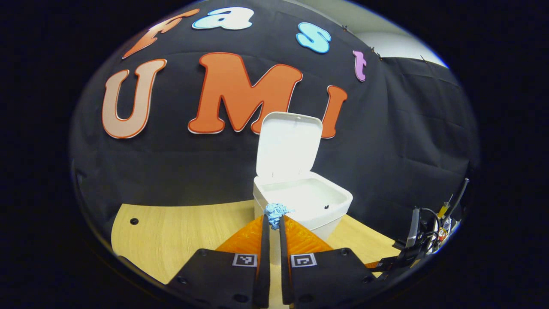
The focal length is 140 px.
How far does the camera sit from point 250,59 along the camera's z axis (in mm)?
332

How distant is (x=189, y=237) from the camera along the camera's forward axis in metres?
0.347

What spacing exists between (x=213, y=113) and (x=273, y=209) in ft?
1.192

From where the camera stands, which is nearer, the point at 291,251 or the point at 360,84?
the point at 291,251

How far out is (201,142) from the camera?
15.56 inches

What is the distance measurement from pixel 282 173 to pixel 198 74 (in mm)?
425

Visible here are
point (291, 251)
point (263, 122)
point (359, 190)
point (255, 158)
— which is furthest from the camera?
point (359, 190)

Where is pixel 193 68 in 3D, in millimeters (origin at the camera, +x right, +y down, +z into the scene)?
(-235, -289, 265)

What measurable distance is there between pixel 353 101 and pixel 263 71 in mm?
581

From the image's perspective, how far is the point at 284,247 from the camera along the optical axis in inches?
3.15

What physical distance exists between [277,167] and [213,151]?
8.97 inches

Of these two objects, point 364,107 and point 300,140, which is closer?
point 300,140

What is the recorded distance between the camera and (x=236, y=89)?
0.367 meters

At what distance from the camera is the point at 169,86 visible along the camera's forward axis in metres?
0.253

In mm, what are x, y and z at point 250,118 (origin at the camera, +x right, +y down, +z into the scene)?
(-79, -145, 439)

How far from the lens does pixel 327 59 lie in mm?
469

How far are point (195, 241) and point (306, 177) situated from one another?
471 millimetres

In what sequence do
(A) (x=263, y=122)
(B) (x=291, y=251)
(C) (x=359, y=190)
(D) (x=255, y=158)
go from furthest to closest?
(C) (x=359, y=190) → (D) (x=255, y=158) → (A) (x=263, y=122) → (B) (x=291, y=251)

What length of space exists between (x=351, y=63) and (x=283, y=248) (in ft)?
3.215

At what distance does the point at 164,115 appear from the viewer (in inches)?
11.41

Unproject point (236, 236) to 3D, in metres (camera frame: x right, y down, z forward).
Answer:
(-0.032, 0.076, 0.094)

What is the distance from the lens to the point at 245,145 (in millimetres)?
482

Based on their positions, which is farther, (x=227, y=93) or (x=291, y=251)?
(x=227, y=93)
